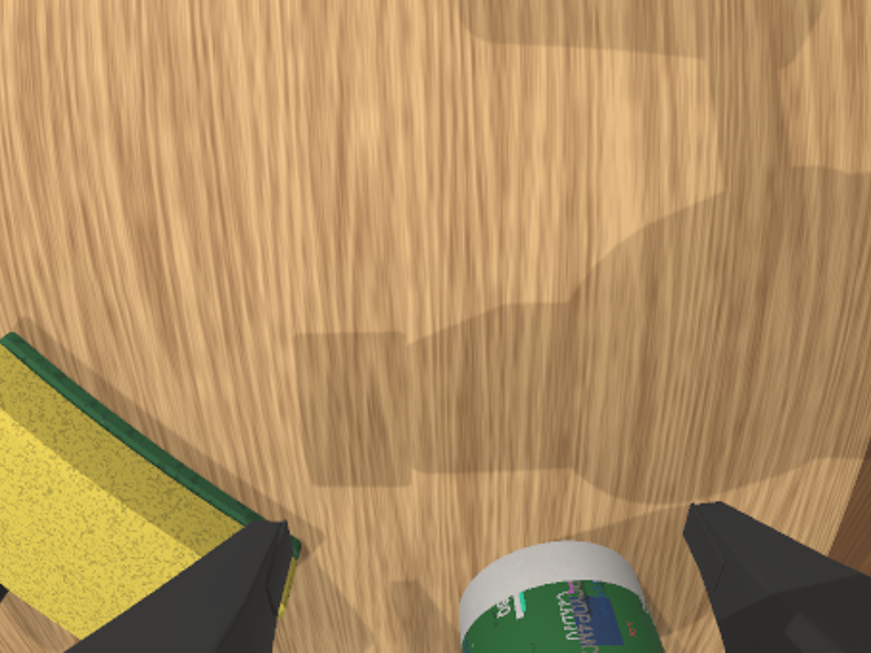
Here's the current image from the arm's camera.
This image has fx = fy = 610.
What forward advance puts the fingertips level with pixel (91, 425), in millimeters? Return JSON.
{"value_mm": 21}
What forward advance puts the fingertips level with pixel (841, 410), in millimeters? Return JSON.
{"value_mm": 32}
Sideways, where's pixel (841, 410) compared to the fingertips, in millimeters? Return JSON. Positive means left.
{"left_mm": -100}
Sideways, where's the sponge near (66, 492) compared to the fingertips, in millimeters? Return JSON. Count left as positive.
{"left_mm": 92}
